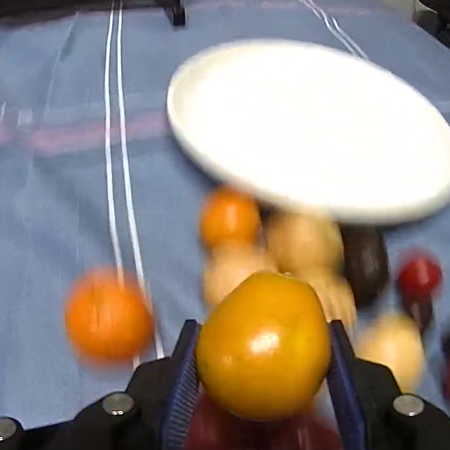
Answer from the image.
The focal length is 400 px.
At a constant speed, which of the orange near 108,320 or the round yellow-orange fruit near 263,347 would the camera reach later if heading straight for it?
The orange
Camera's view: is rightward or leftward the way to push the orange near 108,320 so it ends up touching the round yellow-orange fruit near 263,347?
Rightward
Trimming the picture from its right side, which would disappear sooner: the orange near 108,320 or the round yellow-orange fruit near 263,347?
The round yellow-orange fruit
